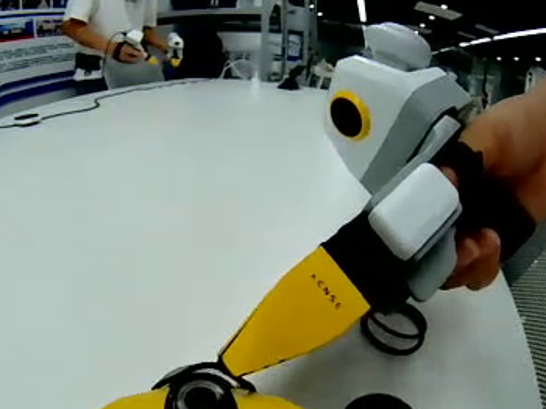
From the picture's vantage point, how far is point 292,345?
0.318ft

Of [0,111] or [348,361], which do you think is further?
[0,111]

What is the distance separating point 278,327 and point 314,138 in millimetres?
510

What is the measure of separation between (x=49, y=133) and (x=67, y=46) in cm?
216.5

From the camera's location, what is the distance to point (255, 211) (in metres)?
0.305

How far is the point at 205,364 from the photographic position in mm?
128

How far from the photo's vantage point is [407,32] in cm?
16.1

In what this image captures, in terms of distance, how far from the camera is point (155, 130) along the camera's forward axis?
553 mm

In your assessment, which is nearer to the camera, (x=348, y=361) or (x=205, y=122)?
(x=348, y=361)

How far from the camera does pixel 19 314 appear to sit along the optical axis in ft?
0.490

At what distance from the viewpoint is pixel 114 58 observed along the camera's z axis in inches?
46.25

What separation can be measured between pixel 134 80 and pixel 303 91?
0.777 meters

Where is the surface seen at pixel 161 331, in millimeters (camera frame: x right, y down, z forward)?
(-59, 70, 164)

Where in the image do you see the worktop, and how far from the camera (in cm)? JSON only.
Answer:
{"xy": [0, 277], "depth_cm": 17.4}

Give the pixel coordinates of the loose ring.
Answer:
[395,327]

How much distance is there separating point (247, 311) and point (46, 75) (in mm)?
2609

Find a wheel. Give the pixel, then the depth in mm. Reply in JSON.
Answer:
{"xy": [202, 401], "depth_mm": 112}

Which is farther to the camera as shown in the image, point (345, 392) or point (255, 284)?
point (255, 284)

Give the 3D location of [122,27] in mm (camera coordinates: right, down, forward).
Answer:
(-622, -825, 1231)

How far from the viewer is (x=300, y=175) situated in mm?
402
